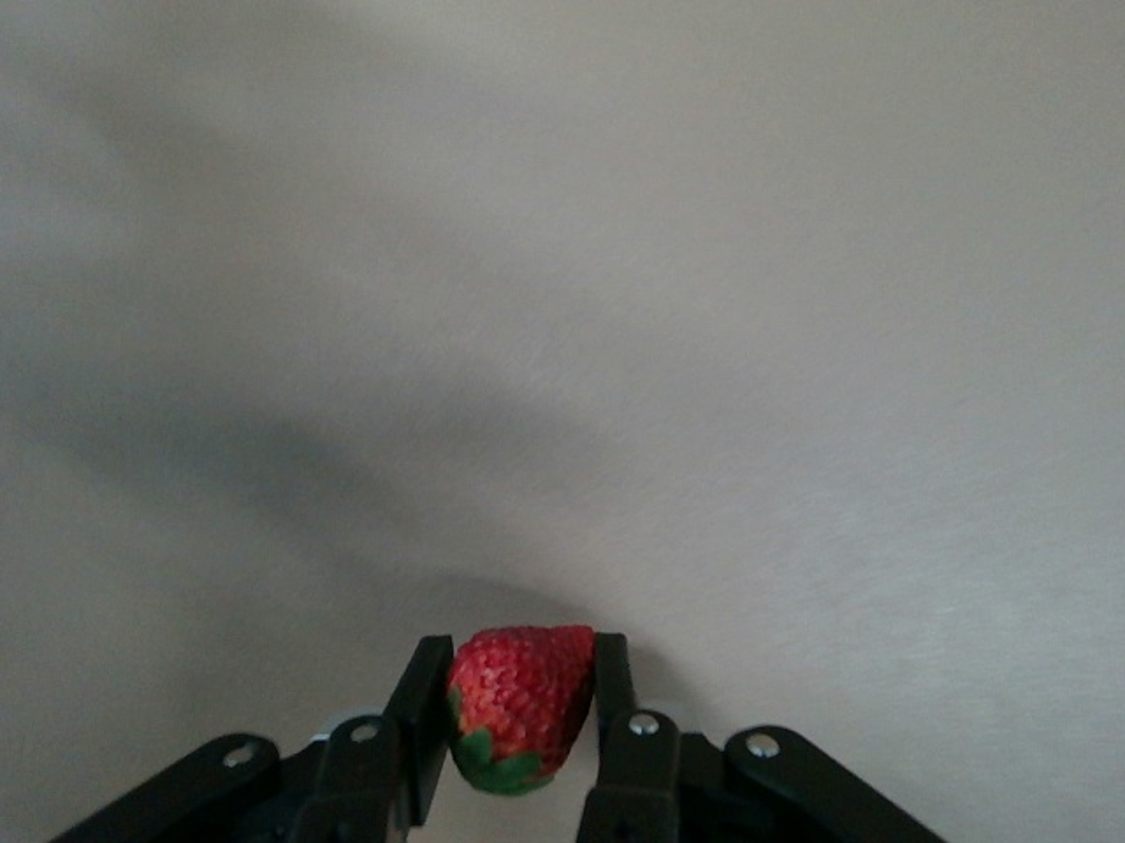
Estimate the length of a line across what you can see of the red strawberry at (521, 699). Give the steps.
Actual size ≈ 3.1 cm
Endpoints: (521, 627), (521, 792)
Size in pixels = 792 − 627 = 165 px
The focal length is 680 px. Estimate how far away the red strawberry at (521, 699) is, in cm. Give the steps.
Depth = focal length × actual size ÷ size in pixels = 680 × 3.1 ÷ 165 = 12.8 cm
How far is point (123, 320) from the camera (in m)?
0.201
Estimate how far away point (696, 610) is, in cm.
17.3
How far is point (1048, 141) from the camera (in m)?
0.179
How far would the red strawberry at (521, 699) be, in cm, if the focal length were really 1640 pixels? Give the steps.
Depth = focal length × actual size ÷ size in pixels = 1640 × 3.1 ÷ 165 = 30.8 cm
